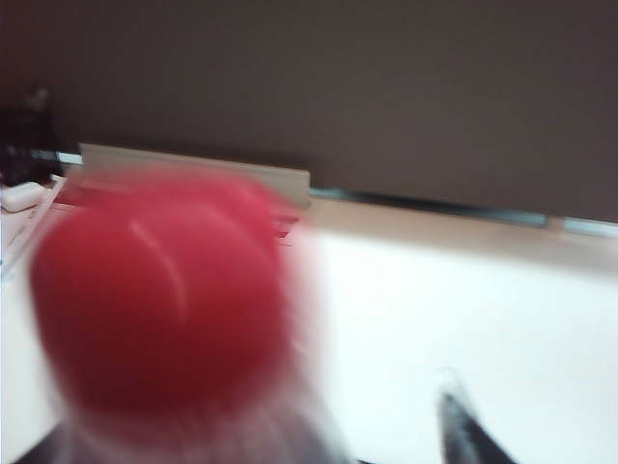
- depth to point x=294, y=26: 53.7 centimeters
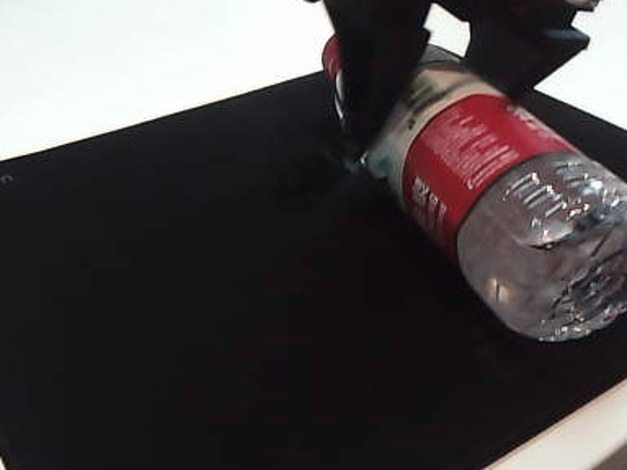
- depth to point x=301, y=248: 33.2 centimeters
